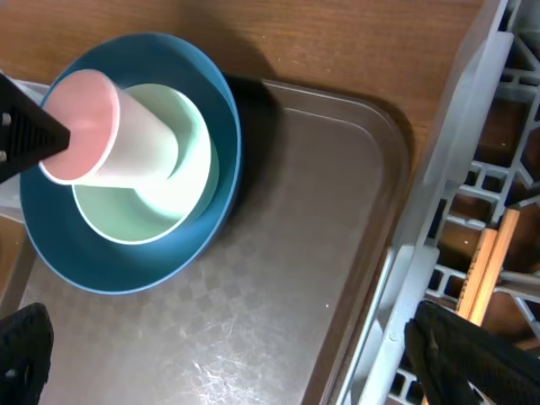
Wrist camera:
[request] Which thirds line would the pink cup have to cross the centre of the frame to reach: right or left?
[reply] right
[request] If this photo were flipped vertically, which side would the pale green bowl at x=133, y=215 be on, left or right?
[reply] left
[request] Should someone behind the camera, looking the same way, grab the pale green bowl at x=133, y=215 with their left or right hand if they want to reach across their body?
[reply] right
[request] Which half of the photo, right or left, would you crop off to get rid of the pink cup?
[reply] left
